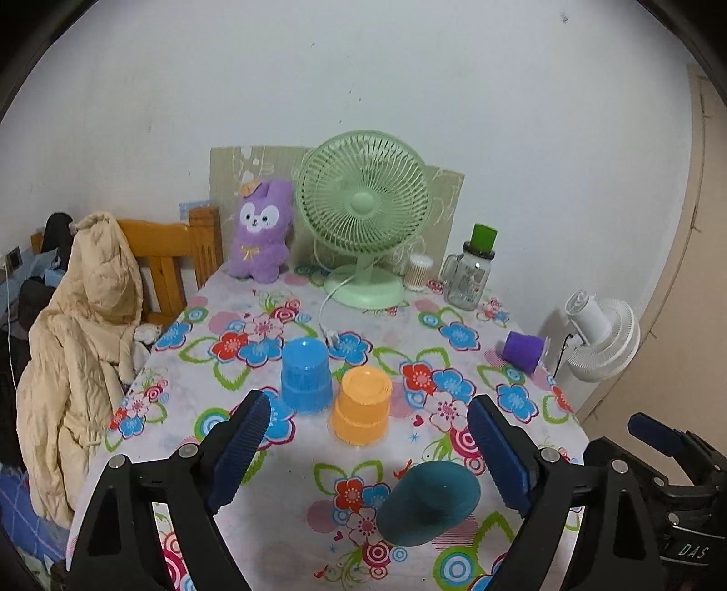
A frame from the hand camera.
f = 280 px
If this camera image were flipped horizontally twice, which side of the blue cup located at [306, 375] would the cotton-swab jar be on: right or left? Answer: right
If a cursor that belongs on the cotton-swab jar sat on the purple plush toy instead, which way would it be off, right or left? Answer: left
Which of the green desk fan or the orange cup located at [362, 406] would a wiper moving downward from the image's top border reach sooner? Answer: the green desk fan
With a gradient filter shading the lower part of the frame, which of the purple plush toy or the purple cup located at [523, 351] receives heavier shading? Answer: the purple cup
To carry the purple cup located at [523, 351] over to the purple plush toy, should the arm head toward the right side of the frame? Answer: no
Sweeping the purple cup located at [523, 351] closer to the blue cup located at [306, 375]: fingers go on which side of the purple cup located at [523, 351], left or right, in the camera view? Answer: right
